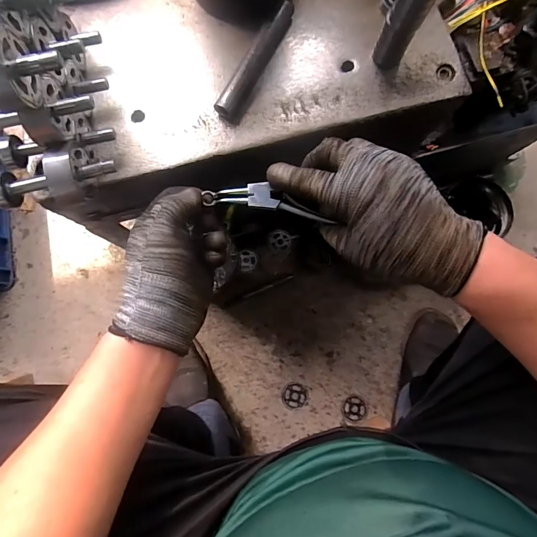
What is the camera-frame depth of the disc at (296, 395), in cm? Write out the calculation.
Edge pixels: (281, 395), (308, 395)
True size across the line of sight: about 5.4 cm
Size in the image = 308 - 281 = 27 px
Focal length: about 380 px
Distance = focal length * true size / size in the image = 380 * 5.4 / 27 = 76.0 cm
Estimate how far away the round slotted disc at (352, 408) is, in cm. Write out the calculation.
Edge pixels: (354, 394), (354, 422)
True size across the line of sight: about 5.4 cm
Size in the image = 422 - 394 = 28 px
Distance = focal length * true size / size in the image = 380 * 5.4 / 28 = 73.3 cm
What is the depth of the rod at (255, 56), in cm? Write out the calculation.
Edge pixels: (290, 0), (221, 117)
True size across the line of sight: about 14.0 cm
Size in the image = sqrt((290 - 221)^2 + (117 - 0)^2) = 136 px
Distance = focal length * true size / size in the image = 380 * 14.0 / 136 = 39.1 cm
